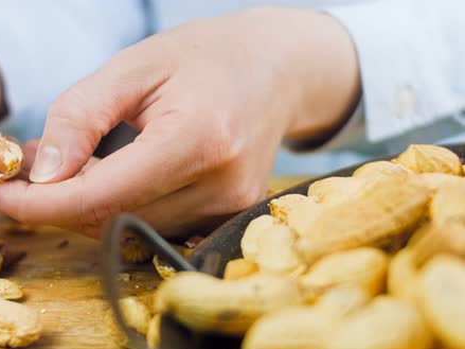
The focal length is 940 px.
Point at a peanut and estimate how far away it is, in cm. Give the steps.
Location: (224, 300)
Edge pixels: (155, 303), (303, 297)
Apparent size = √((303 - 155)² + (303 - 297)²) = 148 px
True size ≈ 3.7 cm
Distance = focal length · true size / apparent size = 940 · 3.7 / 148 = 23.5 cm
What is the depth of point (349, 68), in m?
0.416
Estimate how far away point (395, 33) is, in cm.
43.2
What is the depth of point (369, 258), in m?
0.241
